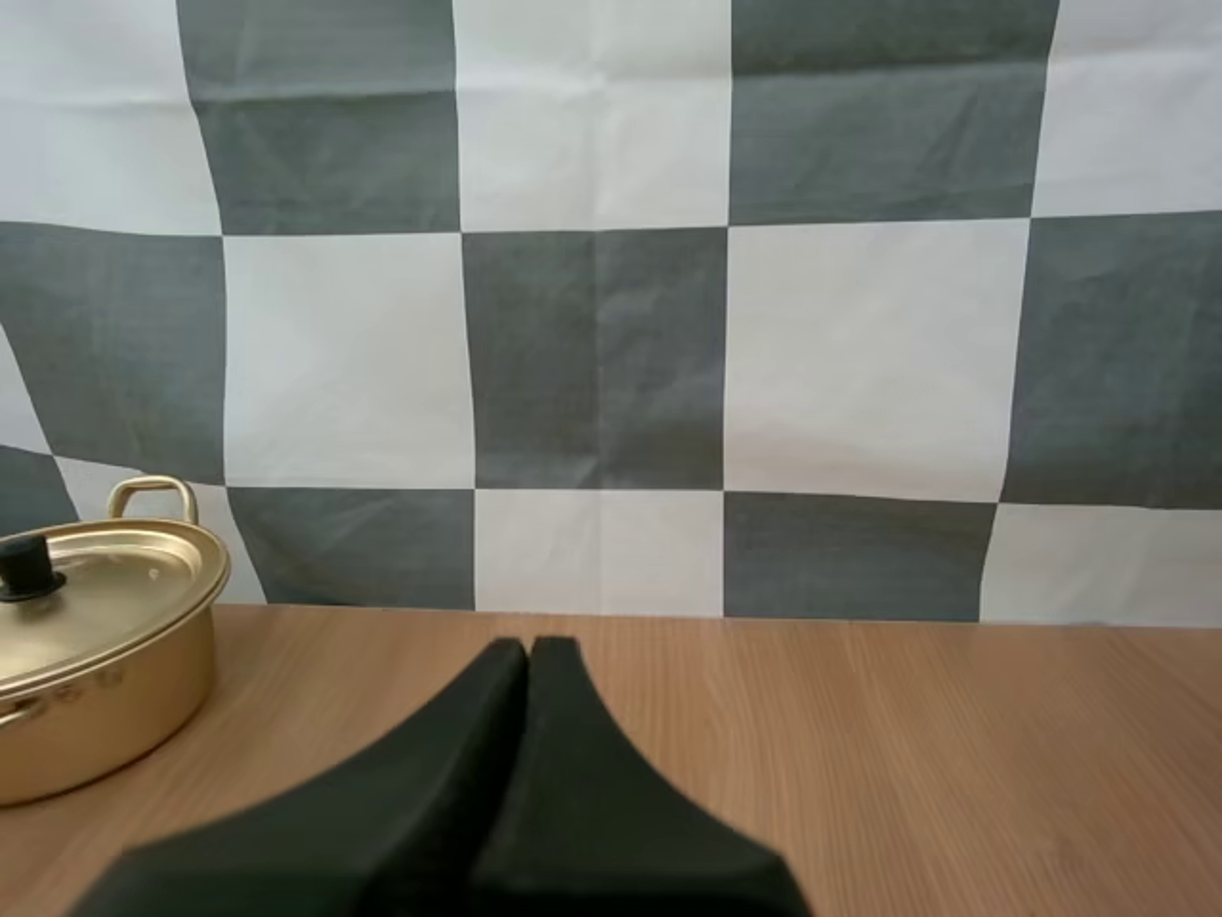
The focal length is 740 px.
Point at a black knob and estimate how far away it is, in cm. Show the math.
Pixel: (27, 574)
Opposite edges: (32, 535), (32, 597)
Apparent span = 597 − 535 = 62 px
True span ≈ 2.9 cm
Distance = focal length × true span / apparent span = 740 × 2.9 / 62 = 34.6 cm
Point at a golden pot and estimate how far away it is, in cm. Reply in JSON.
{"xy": [107, 621], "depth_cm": 33.9}
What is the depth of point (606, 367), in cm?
44.9
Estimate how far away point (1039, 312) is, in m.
0.396
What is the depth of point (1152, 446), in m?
0.399
